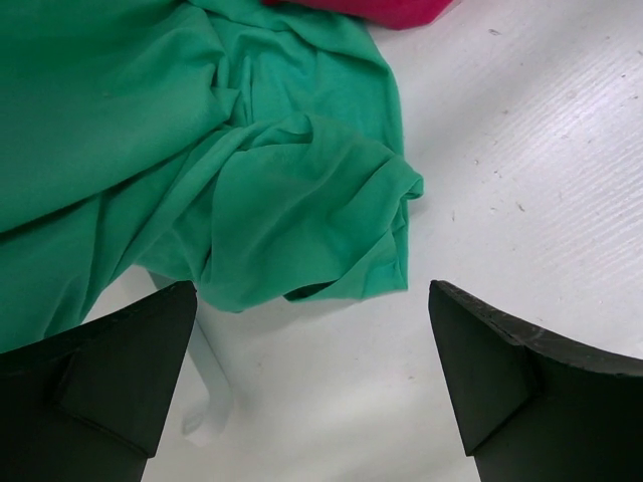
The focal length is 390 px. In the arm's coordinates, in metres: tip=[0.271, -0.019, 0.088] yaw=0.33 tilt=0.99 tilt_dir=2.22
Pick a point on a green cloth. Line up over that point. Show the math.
Green cloth: pixel (211, 143)
Where the gripper would land: (359, 281)
Offset right in the picture ≈ -0.064 m
Offset up in the picture ≈ 0.069 m
Picture right, in the arm's axes = (cos(yaw), sin(yaw)) = (cos(0.33), sin(0.33)) = (0.946, 0.324)
Picture up, in the arm's axes = (-sin(yaw), cos(yaw)) = (-0.324, 0.946)
Move = offset right × picture right + offset up × picture up = -0.064 × (0.946, 0.324) + 0.069 × (-0.324, 0.946) = (-0.083, 0.045) m
New position = tip + move = (0.271, -0.019) + (-0.083, 0.045) = (0.188, 0.026) m
Distance to move = √((-0.083)² + 0.045²) = 0.094 m
Already lined up (within 0.02 m)? 0.094 ≥ 0.02, so no
